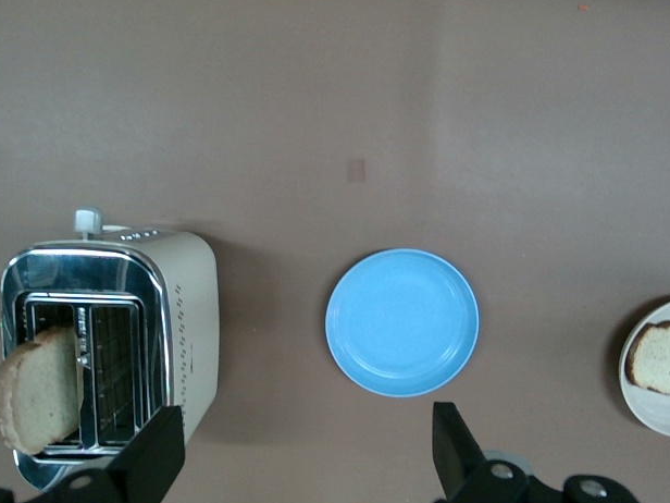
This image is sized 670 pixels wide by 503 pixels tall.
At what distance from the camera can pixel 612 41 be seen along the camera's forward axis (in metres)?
0.521

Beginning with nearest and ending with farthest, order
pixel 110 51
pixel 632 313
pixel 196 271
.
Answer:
pixel 196 271, pixel 110 51, pixel 632 313

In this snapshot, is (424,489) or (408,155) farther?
(424,489)

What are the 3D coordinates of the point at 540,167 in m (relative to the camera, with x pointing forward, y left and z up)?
(0.541, -0.265, 0.109)

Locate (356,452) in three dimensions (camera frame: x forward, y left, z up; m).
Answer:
(0.594, -0.030, -0.285)

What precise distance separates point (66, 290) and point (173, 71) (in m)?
0.302

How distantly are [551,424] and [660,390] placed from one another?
144 mm

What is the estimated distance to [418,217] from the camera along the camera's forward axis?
55.0 centimetres

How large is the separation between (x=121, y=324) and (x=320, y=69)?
375 millimetres

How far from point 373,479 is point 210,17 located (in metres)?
0.654

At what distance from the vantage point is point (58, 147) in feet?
1.764

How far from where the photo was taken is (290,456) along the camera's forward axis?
0.595 m

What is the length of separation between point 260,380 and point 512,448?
1.215 ft

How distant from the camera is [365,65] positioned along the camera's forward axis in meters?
0.525

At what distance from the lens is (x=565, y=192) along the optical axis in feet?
1.790

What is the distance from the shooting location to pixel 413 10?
1.691 ft

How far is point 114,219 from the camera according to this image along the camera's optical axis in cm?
55.0

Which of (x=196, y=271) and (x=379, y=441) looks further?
(x=379, y=441)

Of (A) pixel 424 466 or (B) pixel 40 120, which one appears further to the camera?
(A) pixel 424 466

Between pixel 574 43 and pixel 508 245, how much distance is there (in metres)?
0.264

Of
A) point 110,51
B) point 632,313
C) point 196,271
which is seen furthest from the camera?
point 632,313

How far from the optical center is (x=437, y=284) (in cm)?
55.2

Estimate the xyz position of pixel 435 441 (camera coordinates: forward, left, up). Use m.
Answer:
(0.144, -0.035, -0.065)
